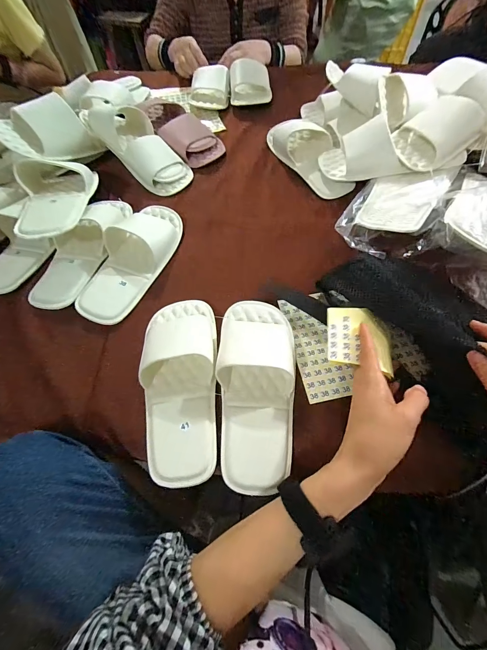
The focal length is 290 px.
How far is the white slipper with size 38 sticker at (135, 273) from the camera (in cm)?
46.9
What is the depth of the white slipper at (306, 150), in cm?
57.7
